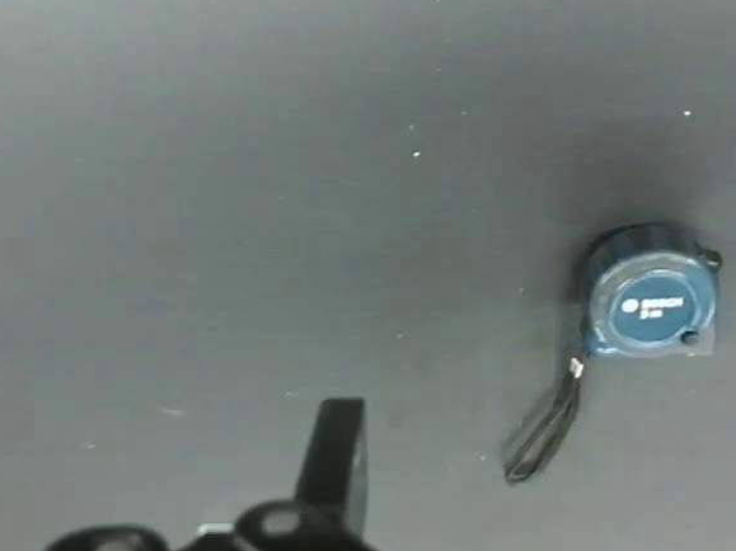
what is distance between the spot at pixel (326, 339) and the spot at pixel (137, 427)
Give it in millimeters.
119 mm
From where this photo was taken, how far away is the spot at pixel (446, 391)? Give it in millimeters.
485 mm
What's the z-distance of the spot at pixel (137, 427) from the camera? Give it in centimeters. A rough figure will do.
51 cm
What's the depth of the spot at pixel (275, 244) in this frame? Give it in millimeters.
454 mm
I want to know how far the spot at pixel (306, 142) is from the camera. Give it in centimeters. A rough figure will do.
43 cm
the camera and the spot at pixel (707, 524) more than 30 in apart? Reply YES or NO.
NO
